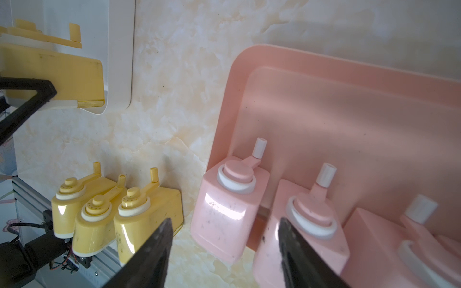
Should the hand be moved left or right to match up with the pink tray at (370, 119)?
Answer: right
How much farther forward along the tool axis is the pink tray than the fingertips?
Answer: 3.1 in
How much does the wrist need to advance for the fingertips to be even with the end pink sharpener at (234, 182)?
Answer: 1.5 in
The pink tray: how far above or below the gripper axis, as the wrist camera sees it?
Answer: 1.4 in up
